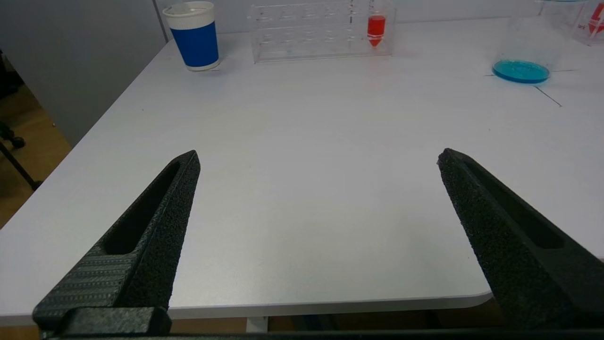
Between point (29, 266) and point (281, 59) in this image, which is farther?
point (281, 59)

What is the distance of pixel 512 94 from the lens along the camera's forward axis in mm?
395

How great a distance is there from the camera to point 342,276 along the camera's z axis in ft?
0.73

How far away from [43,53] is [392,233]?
96.7 cm

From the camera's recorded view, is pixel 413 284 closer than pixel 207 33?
Yes

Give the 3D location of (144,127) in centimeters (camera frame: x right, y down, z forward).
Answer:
(-19.9, -5.1, 39.0)

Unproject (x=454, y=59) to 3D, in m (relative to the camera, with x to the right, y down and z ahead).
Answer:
(0.251, -0.174, 0.488)

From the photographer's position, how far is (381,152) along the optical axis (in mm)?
324

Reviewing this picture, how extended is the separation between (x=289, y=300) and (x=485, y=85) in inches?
15.50

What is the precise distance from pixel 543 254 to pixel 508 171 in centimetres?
26.4

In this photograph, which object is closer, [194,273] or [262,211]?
[194,273]

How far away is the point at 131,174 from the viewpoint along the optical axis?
1.063 ft

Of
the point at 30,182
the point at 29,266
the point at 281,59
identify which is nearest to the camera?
the point at 29,266

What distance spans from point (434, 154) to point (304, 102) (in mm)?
181

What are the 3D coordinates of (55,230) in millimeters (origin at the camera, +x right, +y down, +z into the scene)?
(-220, 56, 272)

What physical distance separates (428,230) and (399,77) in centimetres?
27.9

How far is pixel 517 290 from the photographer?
7.6 centimetres

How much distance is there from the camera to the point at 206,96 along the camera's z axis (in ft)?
1.46

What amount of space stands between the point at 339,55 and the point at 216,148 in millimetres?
298

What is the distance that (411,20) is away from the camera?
0.64 metres

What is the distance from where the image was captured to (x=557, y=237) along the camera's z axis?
0.08 meters

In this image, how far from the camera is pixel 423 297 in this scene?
0.21 meters

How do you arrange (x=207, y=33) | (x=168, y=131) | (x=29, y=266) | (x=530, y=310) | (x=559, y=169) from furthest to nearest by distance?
(x=207, y=33)
(x=168, y=131)
(x=559, y=169)
(x=29, y=266)
(x=530, y=310)
